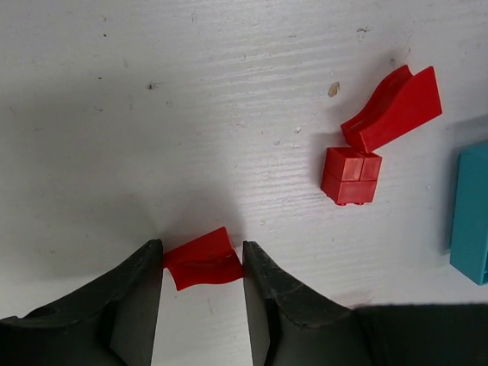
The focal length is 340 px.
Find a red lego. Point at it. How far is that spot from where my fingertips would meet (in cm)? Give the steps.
Where the fingertips would meet: pixel (201, 248), depth ≈ 14.9 cm
Red lego: pixel (404, 101), depth ≈ 12.3 cm
Forward = object depth - fingertip depth = 12.3 - 14.9 = -2.6 cm
Right of the fingertips ≈ 7.6 cm
Down from the fingertips ≈ -5.7 cm
Total distance = √(forward² + right² + down²) = √((-2.6)² + 7.6² + (-5.7)²) = 9.8 cm
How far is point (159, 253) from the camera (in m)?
0.136
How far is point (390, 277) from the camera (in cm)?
17.9
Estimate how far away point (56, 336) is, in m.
0.048
